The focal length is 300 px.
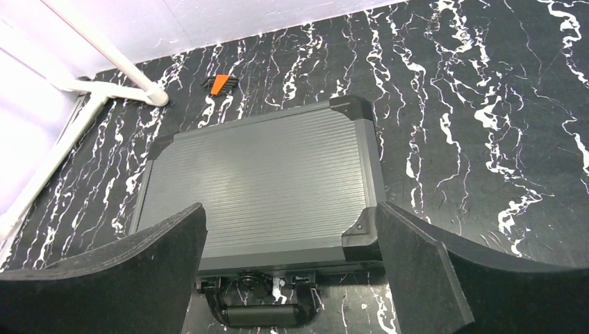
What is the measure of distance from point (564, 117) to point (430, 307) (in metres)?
0.439

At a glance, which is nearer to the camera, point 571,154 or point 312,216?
point 312,216

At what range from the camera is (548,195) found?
0.350 metres

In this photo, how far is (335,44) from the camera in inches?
22.66

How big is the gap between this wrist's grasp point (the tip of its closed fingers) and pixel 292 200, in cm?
18.9

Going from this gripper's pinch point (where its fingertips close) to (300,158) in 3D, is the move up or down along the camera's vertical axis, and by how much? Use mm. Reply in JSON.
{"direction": "up", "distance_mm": 32}

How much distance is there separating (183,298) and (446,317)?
0.094 m

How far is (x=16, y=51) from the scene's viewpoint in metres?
0.700

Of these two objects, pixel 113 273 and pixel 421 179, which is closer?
pixel 113 273

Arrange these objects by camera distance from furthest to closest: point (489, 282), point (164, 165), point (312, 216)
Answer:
point (164, 165)
point (312, 216)
point (489, 282)

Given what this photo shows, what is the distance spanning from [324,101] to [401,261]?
300 mm

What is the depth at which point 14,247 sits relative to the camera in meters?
0.587

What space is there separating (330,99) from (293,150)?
8.3 cm

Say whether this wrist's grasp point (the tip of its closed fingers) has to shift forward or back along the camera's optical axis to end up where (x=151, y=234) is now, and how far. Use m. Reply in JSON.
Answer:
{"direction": "back", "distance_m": 0.046}

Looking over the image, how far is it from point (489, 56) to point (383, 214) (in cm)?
46.2

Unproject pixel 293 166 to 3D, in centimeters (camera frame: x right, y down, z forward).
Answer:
(-0.2, -0.4, 35.8)

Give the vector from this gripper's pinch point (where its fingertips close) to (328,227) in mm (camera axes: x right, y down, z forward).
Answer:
(37, 40, 161)

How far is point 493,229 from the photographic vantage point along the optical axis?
0.351 meters

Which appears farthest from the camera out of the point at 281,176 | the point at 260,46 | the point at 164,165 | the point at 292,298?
the point at 260,46

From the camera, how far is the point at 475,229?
0.357 meters

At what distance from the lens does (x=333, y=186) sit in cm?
33.1

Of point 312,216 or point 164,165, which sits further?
point 164,165

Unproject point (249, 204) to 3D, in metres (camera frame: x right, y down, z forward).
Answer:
(-0.053, 0.041, 0.352)

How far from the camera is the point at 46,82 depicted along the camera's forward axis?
0.767m

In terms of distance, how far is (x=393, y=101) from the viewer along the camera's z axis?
0.476 metres

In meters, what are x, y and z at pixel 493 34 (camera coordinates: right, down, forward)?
(0.317, -0.217, 0.476)

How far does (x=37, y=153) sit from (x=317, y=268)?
790 mm
